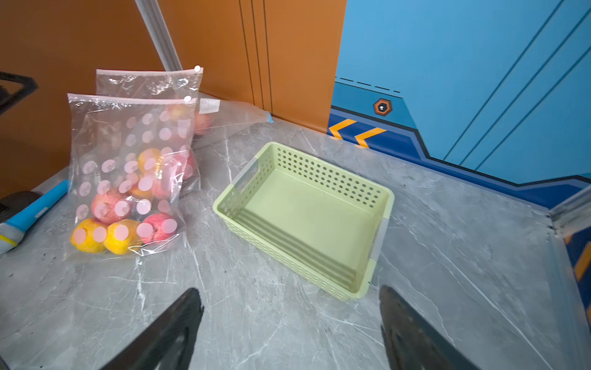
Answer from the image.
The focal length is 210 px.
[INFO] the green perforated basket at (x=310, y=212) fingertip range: 37.9 cm.
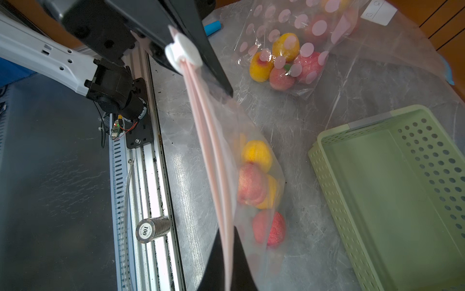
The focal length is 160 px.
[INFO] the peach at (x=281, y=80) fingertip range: 36.4 cm.
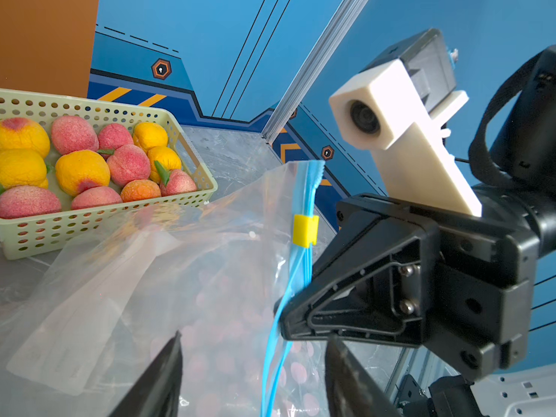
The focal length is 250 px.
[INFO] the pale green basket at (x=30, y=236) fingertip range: 31.6 cm.
